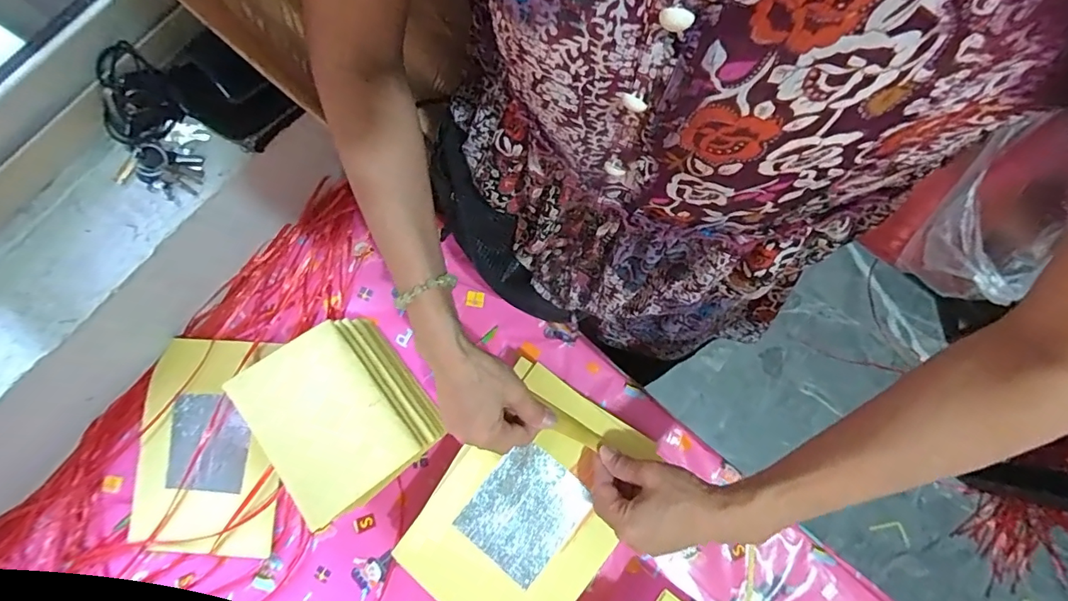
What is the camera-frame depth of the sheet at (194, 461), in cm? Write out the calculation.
Opposite edges: (203, 339), (203, 553)
Physical span across the line of sight: about 24.7 cm
Span in the image = 553 - 339 = 214 px
Focal length: about 490 px
Distance = focal length * physical span / span in the image = 490 * 24.7 / 214 = 56.6 cm
